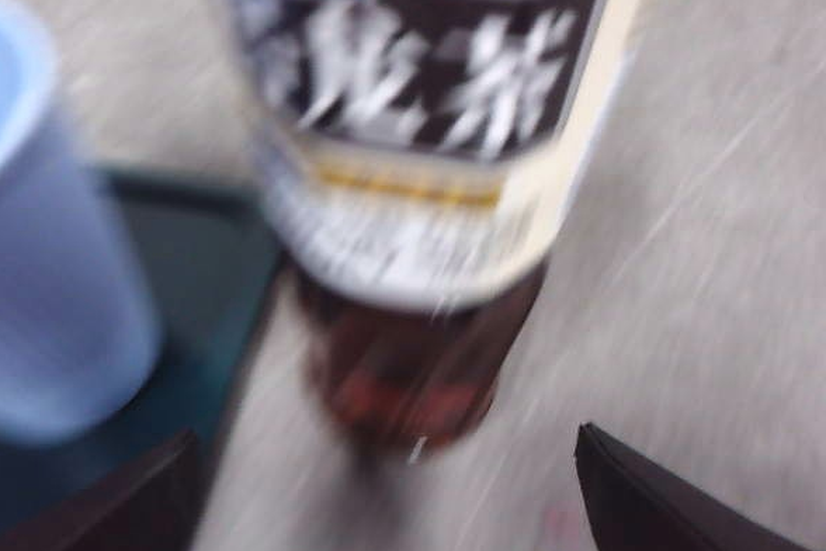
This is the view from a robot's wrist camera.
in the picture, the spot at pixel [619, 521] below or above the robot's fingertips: below
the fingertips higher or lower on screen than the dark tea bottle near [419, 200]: lower
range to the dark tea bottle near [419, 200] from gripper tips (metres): 0.054
